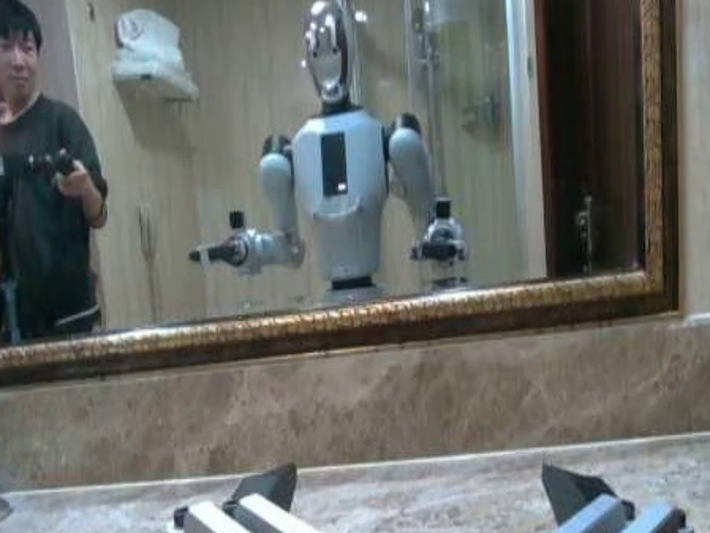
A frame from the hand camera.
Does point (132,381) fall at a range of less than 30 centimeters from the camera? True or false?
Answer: false
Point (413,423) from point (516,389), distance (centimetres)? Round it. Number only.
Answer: 15
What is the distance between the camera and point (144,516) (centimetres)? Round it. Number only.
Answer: 70
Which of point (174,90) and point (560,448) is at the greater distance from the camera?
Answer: point (174,90)
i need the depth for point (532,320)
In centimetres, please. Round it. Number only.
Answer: 69
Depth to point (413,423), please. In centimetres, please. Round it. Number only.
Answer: 72
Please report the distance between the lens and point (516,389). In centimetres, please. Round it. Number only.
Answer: 70
